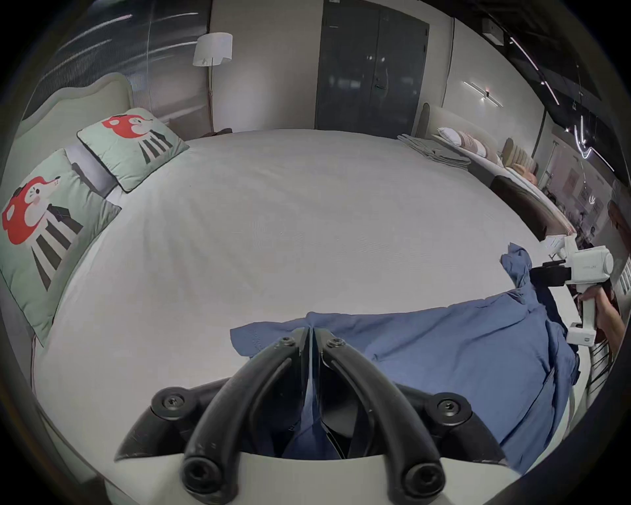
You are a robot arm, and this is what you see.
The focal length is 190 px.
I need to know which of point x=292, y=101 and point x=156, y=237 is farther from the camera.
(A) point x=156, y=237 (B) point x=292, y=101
(B) point x=292, y=101
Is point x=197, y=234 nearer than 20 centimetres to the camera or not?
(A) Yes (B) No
(B) No
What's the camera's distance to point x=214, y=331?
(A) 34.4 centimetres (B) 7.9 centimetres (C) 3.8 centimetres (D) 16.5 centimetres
(D) 16.5 centimetres
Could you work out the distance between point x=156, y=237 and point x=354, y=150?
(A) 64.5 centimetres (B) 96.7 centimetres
(A) 64.5 centimetres
